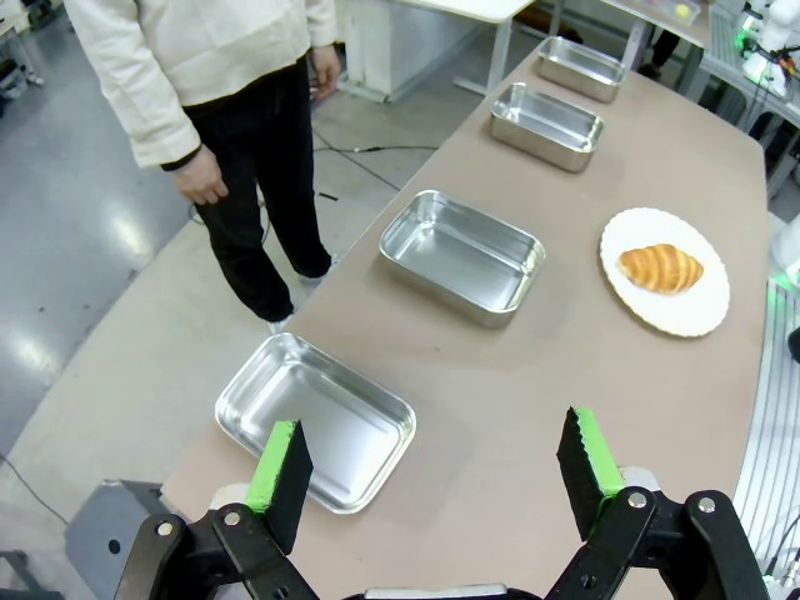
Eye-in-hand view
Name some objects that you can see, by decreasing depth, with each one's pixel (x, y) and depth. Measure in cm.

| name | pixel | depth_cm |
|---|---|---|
| white table | [721, 59] | 130.3 |
| silver metal tray | [591, 73] | 85.1 |
| silver metal tray | [565, 135] | 73.4 |
| silver metal tray | [483, 266] | 58.4 |
| croissant | [660, 268] | 54.6 |
| white plate | [698, 311] | 54.5 |
| silver metal tray | [356, 430] | 47.4 |
| white table | [476, 495] | 44.2 |

